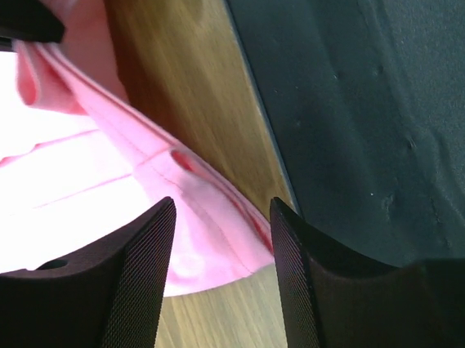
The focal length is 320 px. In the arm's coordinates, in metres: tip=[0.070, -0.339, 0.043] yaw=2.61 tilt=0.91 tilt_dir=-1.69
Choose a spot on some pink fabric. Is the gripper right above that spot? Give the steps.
Pink fabric: at (71, 164)
Going straight down, the gripper lands at: (249, 190)
Offset right in the picture ≈ -0.148 m
Offset up in the picture ≈ 0.011 m
Picture right, in the arm's axes = (cos(yaw), sin(yaw)) = (cos(2.61), sin(2.61)) = (-0.862, 0.507)
Picture up, in the arm's axes = (-sin(yaw), cos(yaw)) = (-0.507, -0.862)
Move = offset right × picture right + offset up × picture up = -0.148 × (-0.862, 0.507) + 0.011 × (-0.507, -0.862) = (0.122, -0.085) m
Goal = tip + move = (0.070, -0.339) + (0.122, -0.085) = (0.192, -0.424) m
Length of the move = √(0.122² + (-0.085)²) = 0.149 m
Lined up (within 0.02 m)? 0.149 ≥ 0.02, so no
